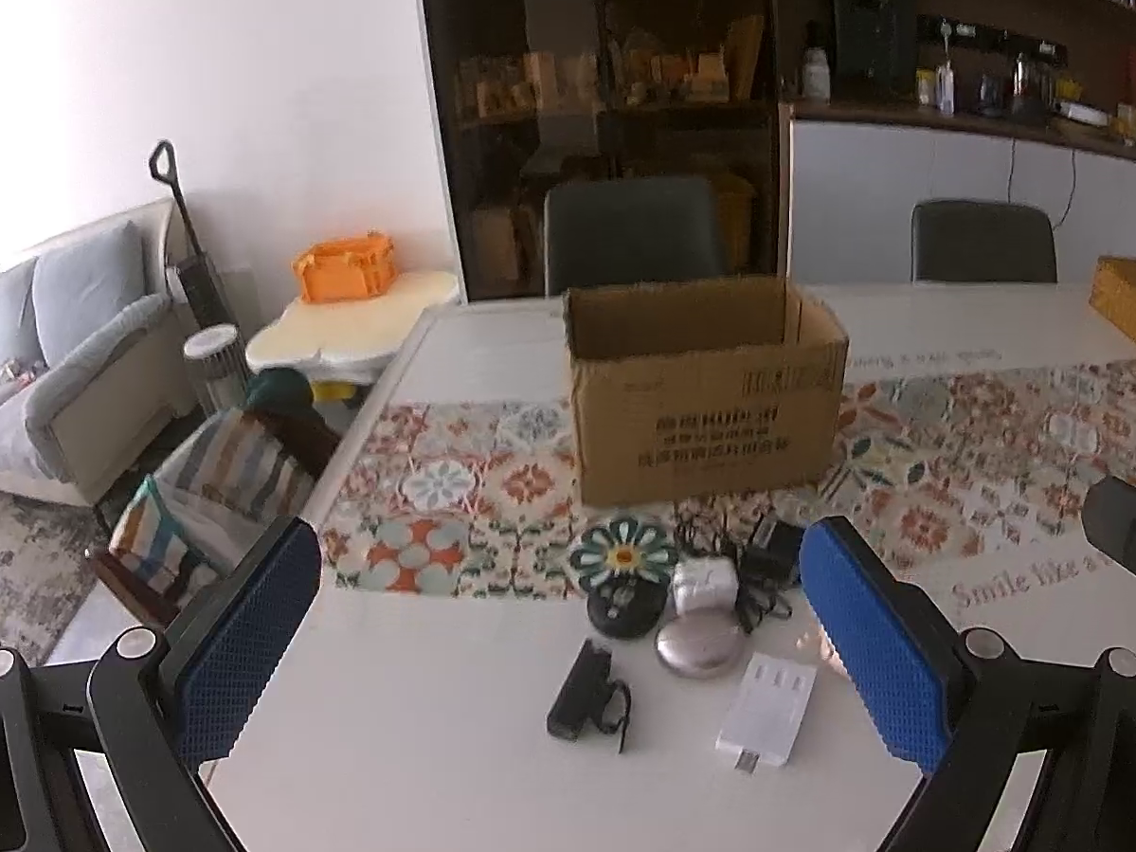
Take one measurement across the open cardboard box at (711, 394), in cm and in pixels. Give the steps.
True span ≈ 20.9 cm
Opposite edges: (701, 277), (720, 495)
Span in the image = √((720 − 701)² + (495 − 277)²) = 219 px
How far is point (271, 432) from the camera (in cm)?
63.6
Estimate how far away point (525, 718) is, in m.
0.338
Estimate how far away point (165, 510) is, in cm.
46.1
